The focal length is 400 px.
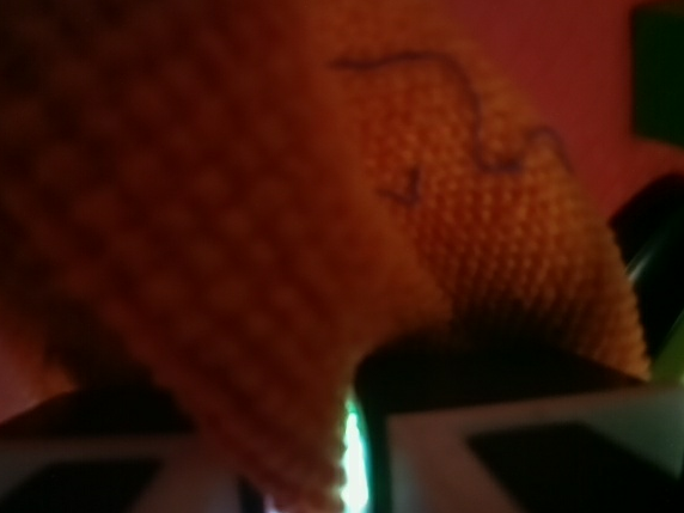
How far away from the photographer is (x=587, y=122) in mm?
85

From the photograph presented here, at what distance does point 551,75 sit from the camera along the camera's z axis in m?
0.078

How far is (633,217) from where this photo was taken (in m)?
0.103

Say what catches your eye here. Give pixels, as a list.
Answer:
- rag (307, 218)

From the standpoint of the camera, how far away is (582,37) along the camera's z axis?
7.6 centimetres
